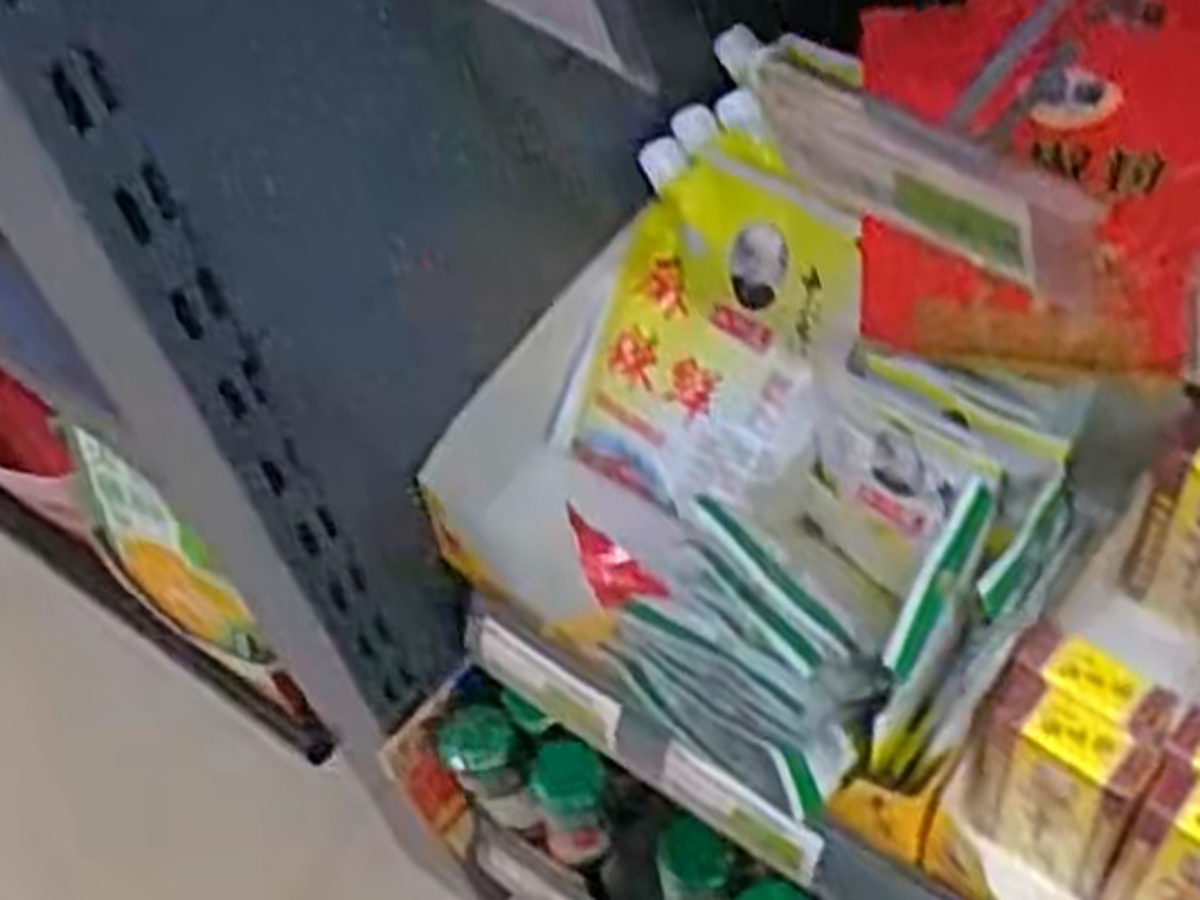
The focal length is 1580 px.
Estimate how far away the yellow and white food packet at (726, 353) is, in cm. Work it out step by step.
Edge pixels: (767, 143), (607, 474)
Physical size ≈ 16.4 cm
Size in the image = √((767 - 607)² + (474 - 143)²) = 368 px
Depth = focal length × physical size / size in the image = 1580 × 16.4 / 368 = 70.4 cm
